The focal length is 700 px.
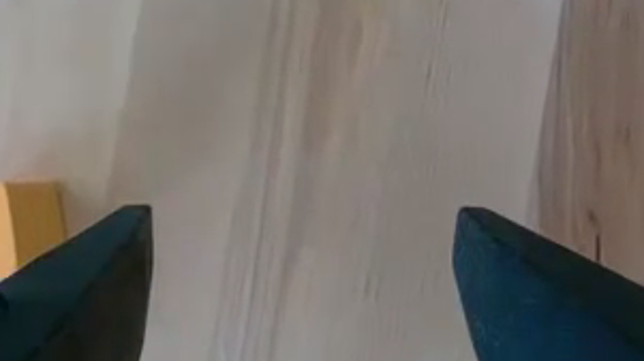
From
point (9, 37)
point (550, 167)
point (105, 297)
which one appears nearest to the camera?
point (105, 297)

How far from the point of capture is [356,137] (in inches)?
8.66

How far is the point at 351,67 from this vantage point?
21.9 centimetres

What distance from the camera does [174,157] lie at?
0.230m

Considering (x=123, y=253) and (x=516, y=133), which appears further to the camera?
(x=516, y=133)

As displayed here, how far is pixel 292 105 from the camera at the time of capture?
22.3cm

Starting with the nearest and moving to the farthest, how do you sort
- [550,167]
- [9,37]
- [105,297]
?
[105,297] → [550,167] → [9,37]

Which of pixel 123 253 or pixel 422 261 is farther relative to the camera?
pixel 422 261

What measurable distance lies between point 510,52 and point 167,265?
0.423 ft

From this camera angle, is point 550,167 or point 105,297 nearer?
point 105,297

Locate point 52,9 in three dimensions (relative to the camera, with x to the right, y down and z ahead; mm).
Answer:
(-97, -61, 236)

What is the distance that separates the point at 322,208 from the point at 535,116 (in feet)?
0.230

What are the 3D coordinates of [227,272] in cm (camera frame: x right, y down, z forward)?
(-3.1, 3.0, 22.8)

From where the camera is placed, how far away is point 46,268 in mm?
79

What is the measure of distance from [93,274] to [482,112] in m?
0.158

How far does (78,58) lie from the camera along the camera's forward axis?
23.5 cm

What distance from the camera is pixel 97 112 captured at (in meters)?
0.234

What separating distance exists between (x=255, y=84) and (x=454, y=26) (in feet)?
0.214

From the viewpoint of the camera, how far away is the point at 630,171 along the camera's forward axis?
207 millimetres

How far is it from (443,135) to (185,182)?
0.085 metres

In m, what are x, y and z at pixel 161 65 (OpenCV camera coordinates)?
(-0.055, -0.039, 0.230)

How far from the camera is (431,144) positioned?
0.216m

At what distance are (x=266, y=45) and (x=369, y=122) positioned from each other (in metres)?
0.042
